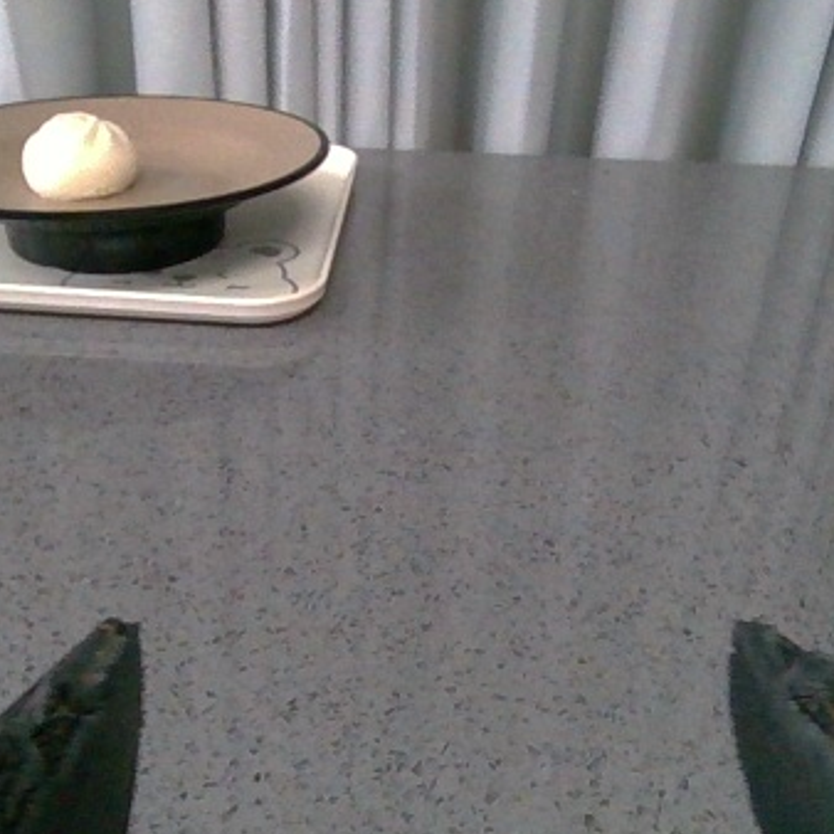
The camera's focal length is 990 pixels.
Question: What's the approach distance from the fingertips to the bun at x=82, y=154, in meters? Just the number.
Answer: 0.423

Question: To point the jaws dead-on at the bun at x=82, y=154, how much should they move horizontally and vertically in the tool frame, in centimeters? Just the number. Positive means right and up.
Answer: [-13.8, -5.8]

